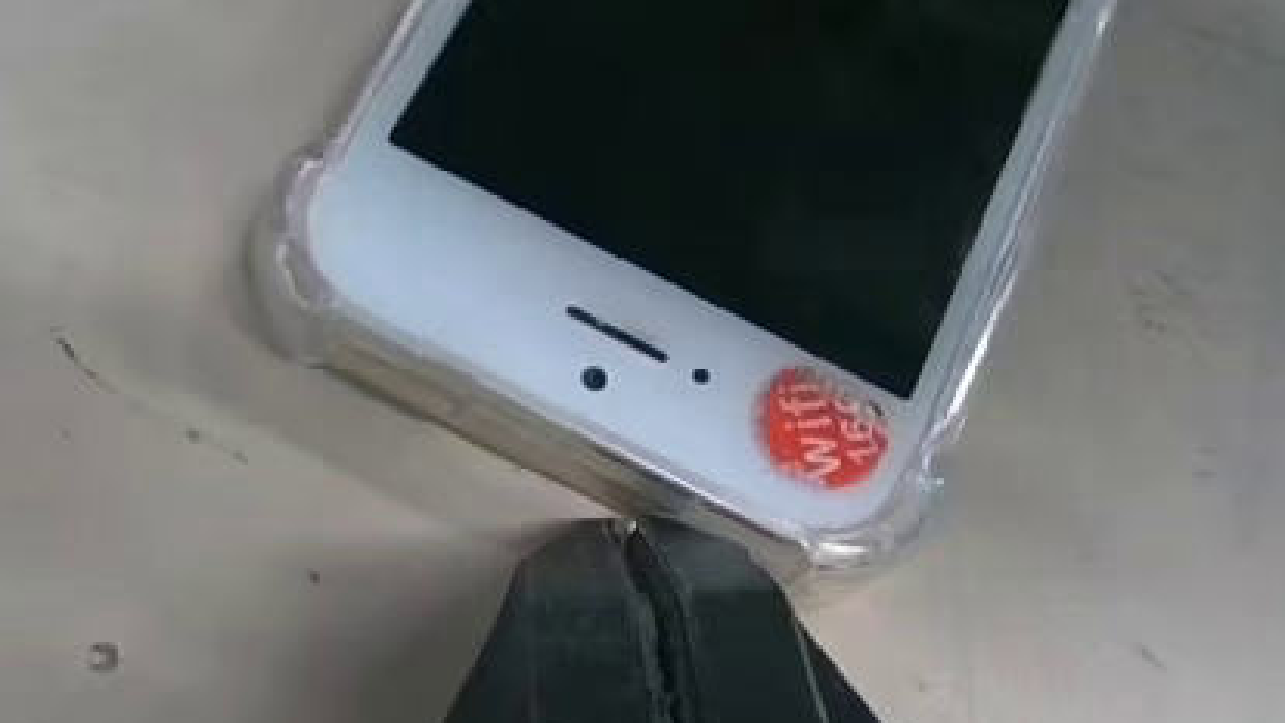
Looking through the camera, the small round orange sticker near (820, 429) is about 10.2 cm away.
The small round orange sticker near (820, 429) measures 1.1 cm across.
